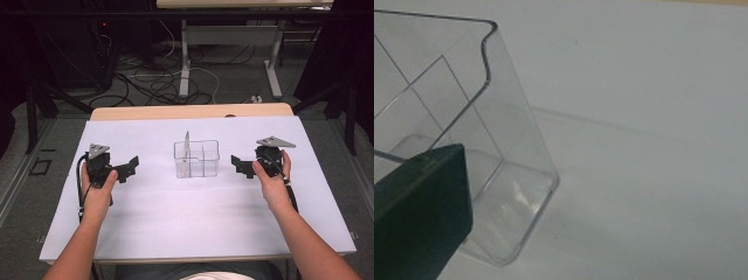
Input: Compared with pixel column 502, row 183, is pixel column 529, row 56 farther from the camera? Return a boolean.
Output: True
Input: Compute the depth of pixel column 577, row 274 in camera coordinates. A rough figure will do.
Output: Looking through the camera, pixel column 577, row 274 is about 17 cm away.
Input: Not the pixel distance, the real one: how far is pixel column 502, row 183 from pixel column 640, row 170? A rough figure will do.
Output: The segment joining pixel column 502, row 183 and pixel column 640, row 170 has a length of 8 cm.
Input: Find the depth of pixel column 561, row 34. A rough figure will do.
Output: Seen from the camera, pixel column 561, row 34 lies at a depth of 32 cm.
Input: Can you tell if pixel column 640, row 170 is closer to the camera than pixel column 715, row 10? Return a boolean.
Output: True
